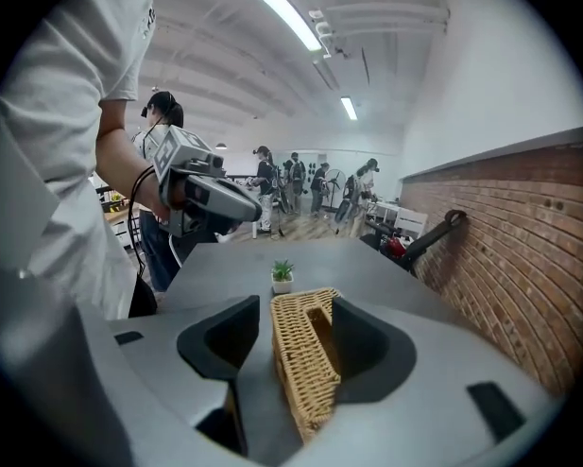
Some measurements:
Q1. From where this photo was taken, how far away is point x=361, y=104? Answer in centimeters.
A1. About 241.7 centimeters

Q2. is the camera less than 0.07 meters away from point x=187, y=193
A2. No

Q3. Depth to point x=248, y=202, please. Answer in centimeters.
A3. About 16.7 centimeters

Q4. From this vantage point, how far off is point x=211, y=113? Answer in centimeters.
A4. About 382.6 centimeters

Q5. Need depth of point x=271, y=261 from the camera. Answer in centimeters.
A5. About 50.3 centimeters

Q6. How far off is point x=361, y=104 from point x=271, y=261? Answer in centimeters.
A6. About 404.7 centimeters

